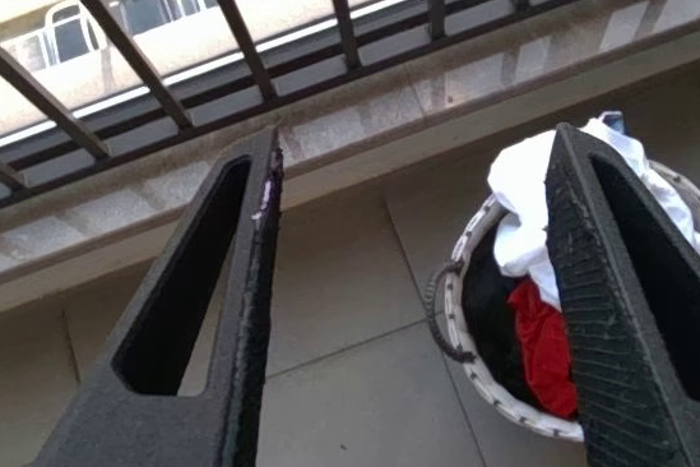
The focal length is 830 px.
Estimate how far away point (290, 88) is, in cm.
126.4
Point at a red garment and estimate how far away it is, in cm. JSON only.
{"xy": [541, 327], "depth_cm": 111.2}
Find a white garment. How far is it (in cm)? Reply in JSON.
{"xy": [519, 167], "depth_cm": 111.9}
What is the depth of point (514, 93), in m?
1.30
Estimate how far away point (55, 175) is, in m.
1.26
